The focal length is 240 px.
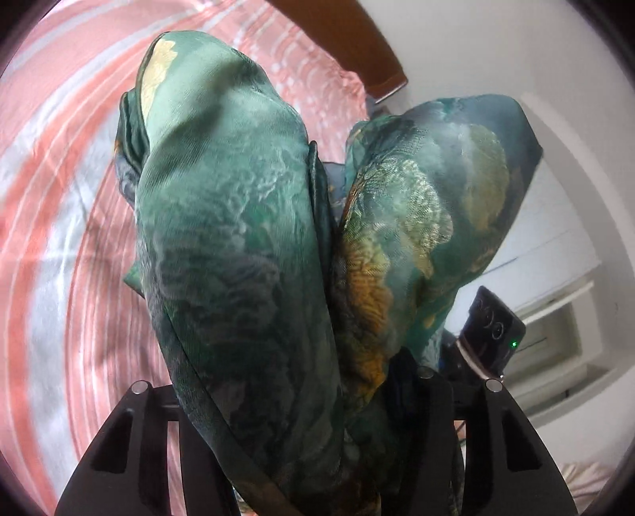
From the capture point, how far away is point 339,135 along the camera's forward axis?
89.0 cm

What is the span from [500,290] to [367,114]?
2119mm

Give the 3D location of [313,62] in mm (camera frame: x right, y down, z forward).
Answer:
(-9, -1125, 1033)

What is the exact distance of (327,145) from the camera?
2.140 ft

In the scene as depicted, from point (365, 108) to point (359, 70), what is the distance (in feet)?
1.049

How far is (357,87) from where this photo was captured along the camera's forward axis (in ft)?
4.529

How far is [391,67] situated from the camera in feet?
4.522

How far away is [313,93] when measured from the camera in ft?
2.927

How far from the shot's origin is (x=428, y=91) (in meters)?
1.688

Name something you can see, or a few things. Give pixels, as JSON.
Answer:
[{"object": "green printed garment", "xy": [238, 246]}, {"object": "striped bedsheet", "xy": [60, 238]}]

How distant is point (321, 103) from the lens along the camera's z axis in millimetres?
936

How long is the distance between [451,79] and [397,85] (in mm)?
586

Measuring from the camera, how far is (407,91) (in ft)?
5.612

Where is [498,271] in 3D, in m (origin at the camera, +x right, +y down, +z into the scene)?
(1.951, 0.076, 2.088)
